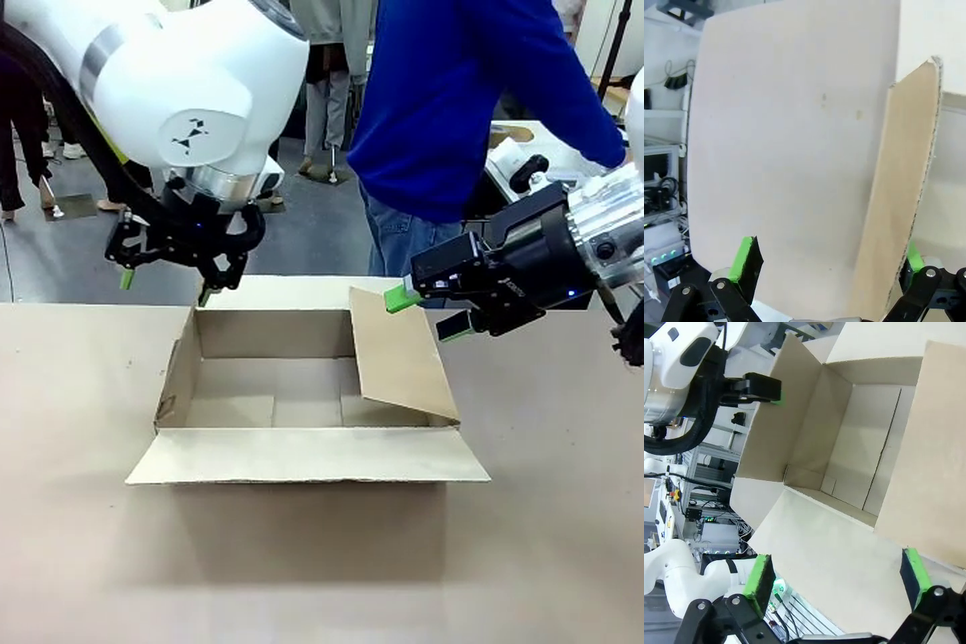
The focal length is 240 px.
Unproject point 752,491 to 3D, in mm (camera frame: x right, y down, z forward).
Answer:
(-164, 25, 738)

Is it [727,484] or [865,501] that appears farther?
[727,484]

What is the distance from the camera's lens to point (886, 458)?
1.340 ft

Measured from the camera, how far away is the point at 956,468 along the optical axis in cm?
21.0

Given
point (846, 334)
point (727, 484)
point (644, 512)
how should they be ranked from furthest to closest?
point (644, 512) > point (727, 484) > point (846, 334)

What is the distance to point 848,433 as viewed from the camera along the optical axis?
479mm

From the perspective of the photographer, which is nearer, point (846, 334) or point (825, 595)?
point (825, 595)

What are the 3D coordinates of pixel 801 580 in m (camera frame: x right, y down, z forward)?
(-0.006, 0.139, 0.326)

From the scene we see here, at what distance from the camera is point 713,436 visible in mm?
3390

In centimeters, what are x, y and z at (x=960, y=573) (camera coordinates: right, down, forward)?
(16.1, 9.5, 20.3)

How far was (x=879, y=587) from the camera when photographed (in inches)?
10.07

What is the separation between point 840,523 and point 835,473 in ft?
0.56

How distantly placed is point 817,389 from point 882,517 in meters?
0.29

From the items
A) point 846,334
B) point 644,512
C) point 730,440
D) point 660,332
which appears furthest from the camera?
point 644,512

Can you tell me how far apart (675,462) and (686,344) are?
7.454 feet

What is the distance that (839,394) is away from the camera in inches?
18.52

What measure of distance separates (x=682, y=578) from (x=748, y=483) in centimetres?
36.2

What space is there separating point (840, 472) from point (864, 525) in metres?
0.19

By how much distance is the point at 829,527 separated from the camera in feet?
1.13

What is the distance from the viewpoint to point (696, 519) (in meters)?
2.13

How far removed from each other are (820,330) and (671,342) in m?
2.24

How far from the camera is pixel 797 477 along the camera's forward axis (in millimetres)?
467

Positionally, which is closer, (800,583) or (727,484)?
(800,583)
